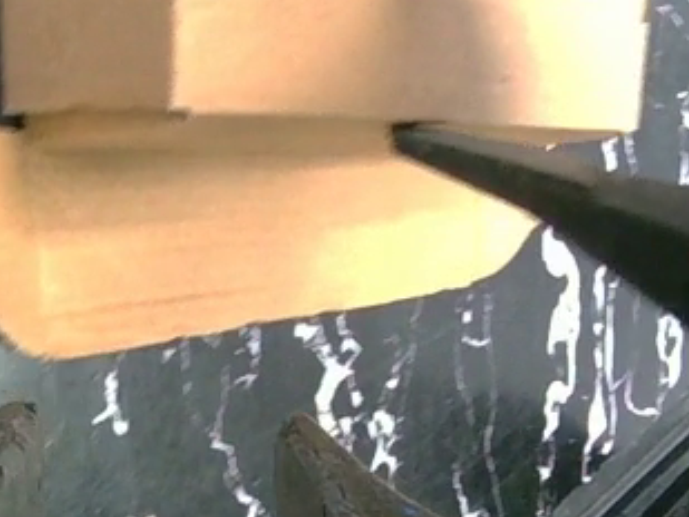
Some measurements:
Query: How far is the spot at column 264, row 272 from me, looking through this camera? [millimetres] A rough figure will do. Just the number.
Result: 252
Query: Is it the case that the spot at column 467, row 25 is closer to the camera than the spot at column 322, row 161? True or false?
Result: True
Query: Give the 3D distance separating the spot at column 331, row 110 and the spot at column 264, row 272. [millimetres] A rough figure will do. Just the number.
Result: 71
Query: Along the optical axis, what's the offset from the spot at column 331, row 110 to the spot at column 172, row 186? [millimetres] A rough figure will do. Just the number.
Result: 33
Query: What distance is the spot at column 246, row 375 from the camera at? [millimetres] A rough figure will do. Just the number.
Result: 254
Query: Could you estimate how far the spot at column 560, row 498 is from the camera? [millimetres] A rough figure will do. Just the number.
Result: 414
